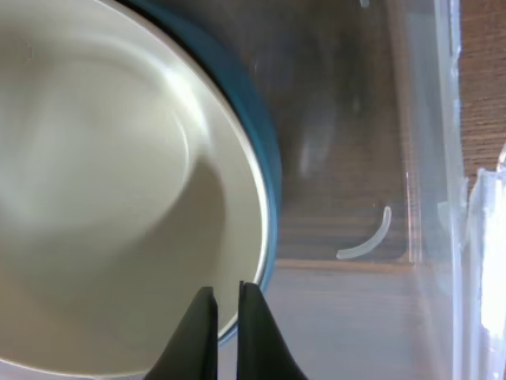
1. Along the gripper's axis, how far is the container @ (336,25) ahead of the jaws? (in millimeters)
approximately 99 mm
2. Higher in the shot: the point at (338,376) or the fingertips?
the fingertips
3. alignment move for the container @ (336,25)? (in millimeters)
right by 50 mm; up by 58 mm
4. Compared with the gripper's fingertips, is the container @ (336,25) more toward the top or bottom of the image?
top
